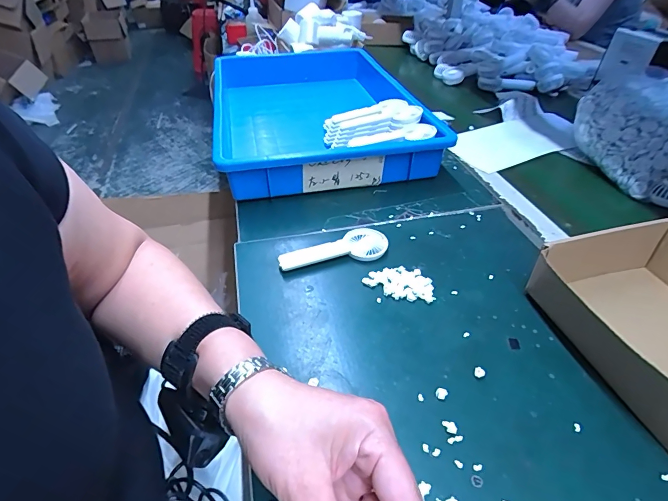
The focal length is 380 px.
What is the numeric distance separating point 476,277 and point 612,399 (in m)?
0.180

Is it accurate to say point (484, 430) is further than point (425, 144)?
No

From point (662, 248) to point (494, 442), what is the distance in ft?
1.084

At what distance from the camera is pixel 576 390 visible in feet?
1.185

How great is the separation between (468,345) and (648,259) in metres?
0.271

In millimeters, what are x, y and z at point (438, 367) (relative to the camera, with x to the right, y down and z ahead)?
(102, 114, 375)

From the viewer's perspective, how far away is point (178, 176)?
7.492ft

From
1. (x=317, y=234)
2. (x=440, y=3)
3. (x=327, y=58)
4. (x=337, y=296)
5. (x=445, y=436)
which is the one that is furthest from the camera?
(x=440, y=3)

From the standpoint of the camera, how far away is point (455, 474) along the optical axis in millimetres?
302

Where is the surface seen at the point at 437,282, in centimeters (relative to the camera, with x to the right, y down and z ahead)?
(12.4, 3.8, 46.1)

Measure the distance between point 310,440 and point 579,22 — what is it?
2271 millimetres

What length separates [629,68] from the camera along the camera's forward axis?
0.939 m

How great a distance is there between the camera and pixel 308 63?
1.063m

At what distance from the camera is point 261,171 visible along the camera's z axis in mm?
553

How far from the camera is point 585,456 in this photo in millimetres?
318

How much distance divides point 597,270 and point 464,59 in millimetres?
962

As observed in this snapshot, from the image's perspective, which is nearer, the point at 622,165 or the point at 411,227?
the point at 411,227

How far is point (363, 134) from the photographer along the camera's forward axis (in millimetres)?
679

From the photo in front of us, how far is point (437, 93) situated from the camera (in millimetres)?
1111

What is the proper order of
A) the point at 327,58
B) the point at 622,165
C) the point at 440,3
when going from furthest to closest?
the point at 440,3, the point at 327,58, the point at 622,165

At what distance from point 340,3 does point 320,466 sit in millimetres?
1329

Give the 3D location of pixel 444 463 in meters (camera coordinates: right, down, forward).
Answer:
(0.089, 0.171, 0.309)

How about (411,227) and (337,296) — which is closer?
(337,296)
